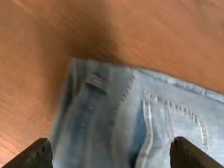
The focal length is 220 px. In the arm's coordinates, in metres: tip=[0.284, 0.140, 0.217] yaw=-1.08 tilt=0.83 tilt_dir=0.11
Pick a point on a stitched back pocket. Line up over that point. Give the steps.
Stitched back pocket: pixel (174, 127)
Going straight down, the gripper lands at: (46, 141)
Offset right in the picture ≈ 0.210 m
Offset up in the picture ≈ 0.023 m
Picture right, in the arm's axes = (cos(yaw), sin(yaw)) = (cos(-1.08), sin(-1.08)) = (0.471, -0.882)
Picture up, in the arm's axes = (-sin(yaw), cos(yaw)) = (0.882, 0.471)
Move = offset right × picture right + offset up × picture up = 0.210 × (0.471, -0.882) + 0.023 × (0.882, 0.471) = (0.119, -0.174) m
Goal = tip + move = (0.284, 0.140) + (0.119, -0.174) = (0.403, -0.034) m
Length of the move = √(0.119² + (-0.174)²) = 0.211 m
Already lined up (within 0.02 m)? 0.211 ≥ 0.02, so no
